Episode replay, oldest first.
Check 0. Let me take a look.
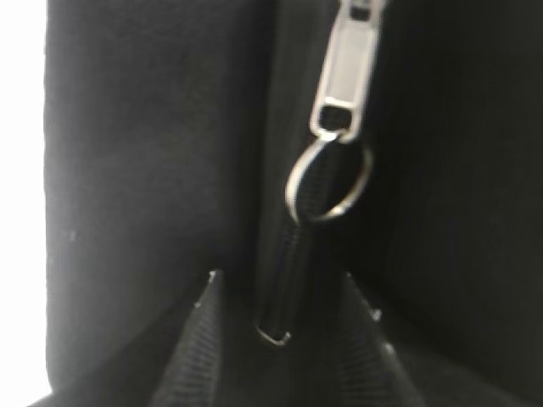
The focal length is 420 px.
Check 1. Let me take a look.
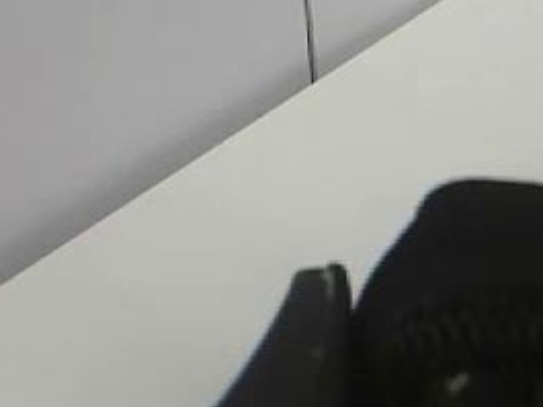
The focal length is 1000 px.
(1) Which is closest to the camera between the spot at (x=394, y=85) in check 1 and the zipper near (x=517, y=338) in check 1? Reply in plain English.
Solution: Between the zipper near (x=517, y=338) in check 1 and the spot at (x=394, y=85) in check 1, the nearer to the camera turns out to be the zipper near (x=517, y=338) in check 1.
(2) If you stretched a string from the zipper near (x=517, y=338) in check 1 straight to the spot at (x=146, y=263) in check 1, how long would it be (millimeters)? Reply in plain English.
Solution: In the real scene, the zipper near (x=517, y=338) in check 1 and the spot at (x=146, y=263) in check 1 are separated by 353 mm, point to point.
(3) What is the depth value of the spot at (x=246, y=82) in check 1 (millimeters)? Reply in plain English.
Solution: The spot at (x=246, y=82) in check 1 has a depth from the camera of 515 mm.
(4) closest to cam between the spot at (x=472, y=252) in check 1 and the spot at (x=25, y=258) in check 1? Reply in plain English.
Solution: Weighing the spot at (x=472, y=252) in check 1 against the spot at (x=25, y=258) in check 1 for camera distance, the nearer is the spot at (x=472, y=252) in check 1.
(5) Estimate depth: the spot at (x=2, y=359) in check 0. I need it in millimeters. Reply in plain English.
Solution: The distance between the camera and the spot at (x=2, y=359) in check 0 comes out to 120 mm.
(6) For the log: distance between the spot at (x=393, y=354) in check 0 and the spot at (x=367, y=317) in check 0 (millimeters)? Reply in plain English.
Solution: The actual distance between the spot at (x=393, y=354) in check 0 and the spot at (x=367, y=317) in check 0 is close to 13 mm.
